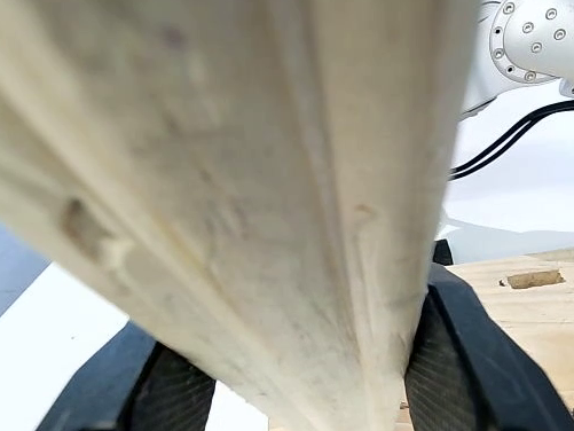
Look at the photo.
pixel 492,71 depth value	22.8 cm
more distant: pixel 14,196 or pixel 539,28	pixel 539,28
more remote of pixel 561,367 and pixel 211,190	pixel 561,367
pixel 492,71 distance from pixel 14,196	26.4 cm
